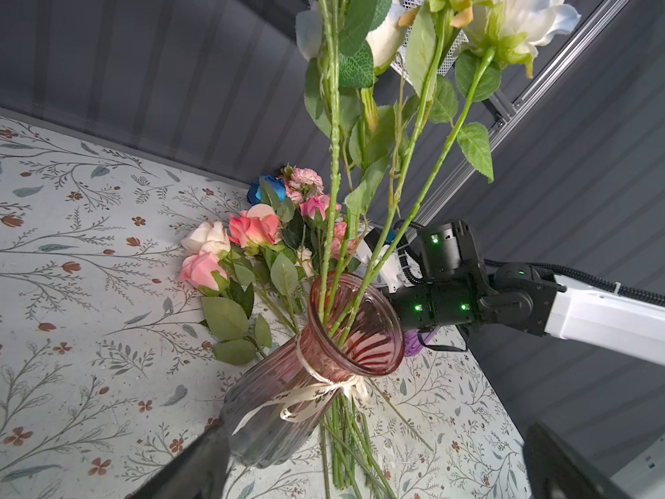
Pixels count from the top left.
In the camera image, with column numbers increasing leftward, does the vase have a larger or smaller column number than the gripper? Larger.
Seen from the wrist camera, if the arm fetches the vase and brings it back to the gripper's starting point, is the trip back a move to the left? No.
